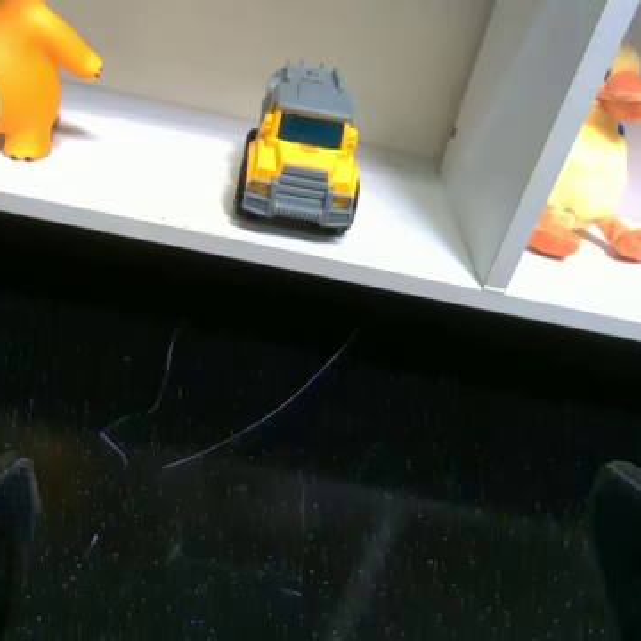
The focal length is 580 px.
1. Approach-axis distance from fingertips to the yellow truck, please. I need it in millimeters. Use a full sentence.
Counting only the direction the gripper points, the yellow truck is ahead of the jaw tips by 216 mm.
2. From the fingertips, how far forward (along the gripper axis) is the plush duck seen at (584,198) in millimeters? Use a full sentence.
Projected onto the approach axis, the distance from the fingertips to the plush duck seen at (584,198) comes to 291 mm.
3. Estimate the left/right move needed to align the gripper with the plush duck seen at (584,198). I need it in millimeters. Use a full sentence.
Lining my fingers up with the plush duck seen at (584,198) takes a sideways move of 170 mm right.
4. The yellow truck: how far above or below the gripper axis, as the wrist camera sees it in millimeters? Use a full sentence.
Looking through the wrist camera, the vertical separation between the gripper's forward line and the yellow truck is 9 mm up.
